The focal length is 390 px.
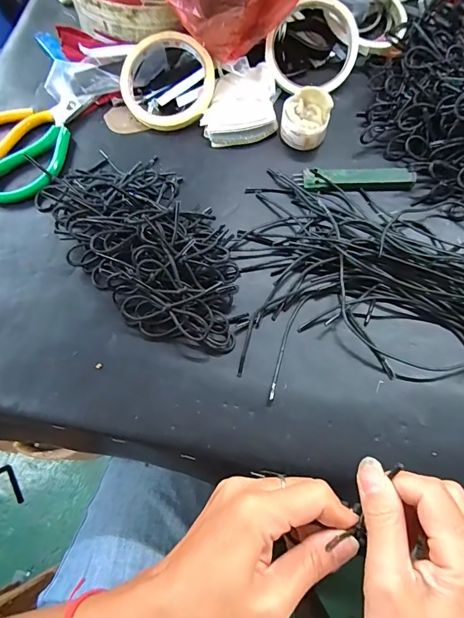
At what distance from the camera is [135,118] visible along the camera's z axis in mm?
392

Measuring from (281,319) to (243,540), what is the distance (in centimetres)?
16.9

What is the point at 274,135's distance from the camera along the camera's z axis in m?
0.388

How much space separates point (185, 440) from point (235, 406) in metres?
0.044

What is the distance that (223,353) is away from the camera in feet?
1.010

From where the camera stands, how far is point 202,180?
0.371 meters

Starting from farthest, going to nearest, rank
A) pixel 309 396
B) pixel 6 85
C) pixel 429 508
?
pixel 6 85 > pixel 309 396 > pixel 429 508

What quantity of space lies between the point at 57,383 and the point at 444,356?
0.300 metres

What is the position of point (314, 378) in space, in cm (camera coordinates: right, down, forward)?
(6.3, 5.3, 29.7)

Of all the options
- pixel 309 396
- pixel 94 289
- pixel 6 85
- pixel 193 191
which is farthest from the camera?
pixel 6 85

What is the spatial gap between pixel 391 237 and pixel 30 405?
0.314m

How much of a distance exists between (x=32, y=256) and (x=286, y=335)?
0.233 meters

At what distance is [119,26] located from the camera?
0.392 metres

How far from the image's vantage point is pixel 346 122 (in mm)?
394

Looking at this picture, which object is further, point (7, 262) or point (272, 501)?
point (7, 262)

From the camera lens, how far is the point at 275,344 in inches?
12.20

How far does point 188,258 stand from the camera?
300 millimetres

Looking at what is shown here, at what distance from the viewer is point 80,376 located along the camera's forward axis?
30.0 centimetres

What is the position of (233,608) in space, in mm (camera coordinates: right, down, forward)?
(1, 141, 182)

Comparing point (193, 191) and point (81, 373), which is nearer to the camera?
point (81, 373)

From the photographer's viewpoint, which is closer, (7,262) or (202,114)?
(7,262)

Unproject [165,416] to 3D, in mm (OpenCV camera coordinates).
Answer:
(-50, 80, 289)

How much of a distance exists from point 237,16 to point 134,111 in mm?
129
